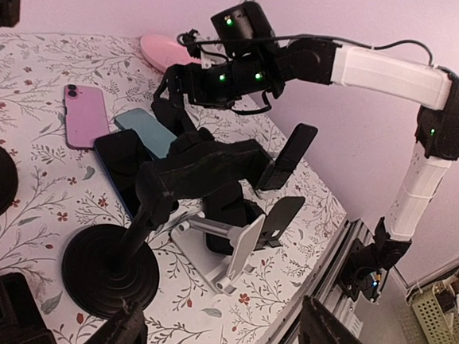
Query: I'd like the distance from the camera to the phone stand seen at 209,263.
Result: Roughly 352 mm.
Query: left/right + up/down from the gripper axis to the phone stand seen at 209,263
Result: Go 17 mm left and 171 mm down.
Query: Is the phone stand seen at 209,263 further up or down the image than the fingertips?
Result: In the image, the phone stand seen at 209,263 appears further up.
